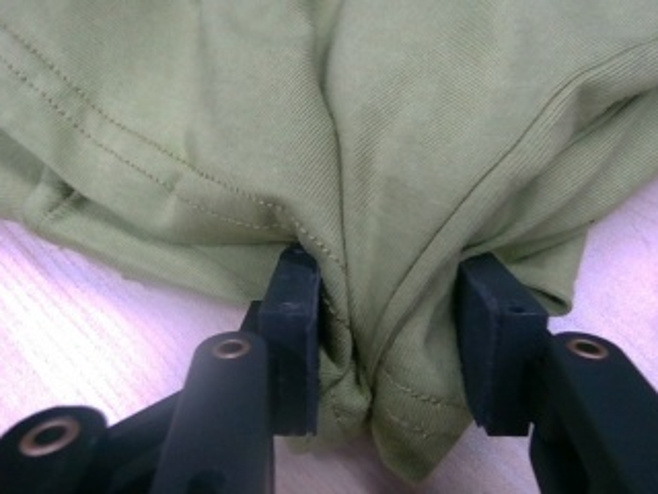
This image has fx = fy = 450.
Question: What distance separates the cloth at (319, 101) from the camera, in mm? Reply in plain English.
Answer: Seen from the camera, the cloth at (319, 101) lies at a depth of 90 mm.

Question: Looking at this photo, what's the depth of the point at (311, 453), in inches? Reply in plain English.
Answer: The range from the camera to the point at (311, 453) is 3.8 in.

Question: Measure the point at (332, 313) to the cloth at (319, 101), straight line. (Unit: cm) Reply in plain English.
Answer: The cloth at (319, 101) lies at a distance from the point at (332, 313) of about 4.2 cm.

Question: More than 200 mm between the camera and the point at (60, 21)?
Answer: no

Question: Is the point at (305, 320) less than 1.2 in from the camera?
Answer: no

